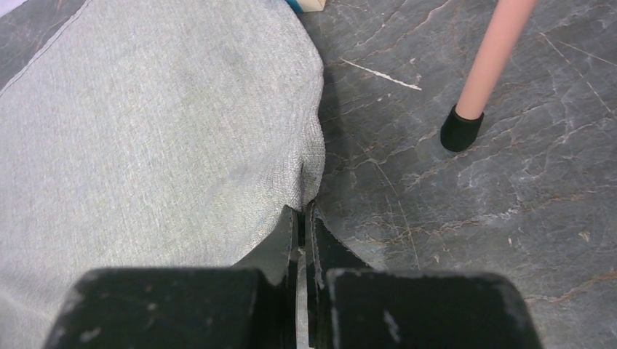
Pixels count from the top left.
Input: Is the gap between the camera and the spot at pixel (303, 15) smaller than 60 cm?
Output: Yes
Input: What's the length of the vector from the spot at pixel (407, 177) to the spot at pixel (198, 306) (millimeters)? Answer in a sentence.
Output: As the crow flies, the spot at pixel (407, 177) to the spot at pixel (198, 306) is 187 mm.
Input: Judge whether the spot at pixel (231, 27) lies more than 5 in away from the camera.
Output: Yes
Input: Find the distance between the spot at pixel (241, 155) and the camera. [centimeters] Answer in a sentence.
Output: Relative to the camera, the spot at pixel (241, 155) sits at a depth of 26 cm.
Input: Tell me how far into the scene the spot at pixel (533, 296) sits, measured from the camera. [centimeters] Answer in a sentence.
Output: The spot at pixel (533, 296) is at a depth of 16 cm.
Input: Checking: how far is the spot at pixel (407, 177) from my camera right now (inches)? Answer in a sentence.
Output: Along the camera's viewing axis, the spot at pixel (407, 177) is 8 in out.
